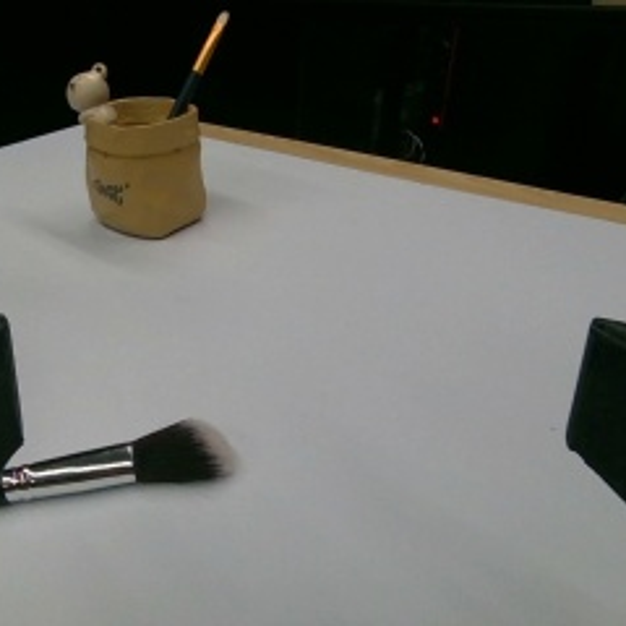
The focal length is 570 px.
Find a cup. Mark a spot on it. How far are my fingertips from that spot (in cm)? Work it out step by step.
Where the fingertips would meet: at (286, 345), depth: about 11.2 cm
Cup: at (144, 176), depth: about 36.1 cm
Ahead = object depth - fingertip depth = 36.1 - 11.2 = 24.9 cm
Right of the fingertips: about -7.0 cm
Down from the fingertips: about -9.3 cm
Distance = sqrt(ahead^2 + right^2 + down^2) = sqrt(24.9^2 + (-7.0)^2 + (-9.3)^2) = 27.5 cm
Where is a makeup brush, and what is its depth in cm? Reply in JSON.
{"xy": [178, 455], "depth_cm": 20.4}
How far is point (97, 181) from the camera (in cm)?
37.9
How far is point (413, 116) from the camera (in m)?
1.878
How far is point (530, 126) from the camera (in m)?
1.512
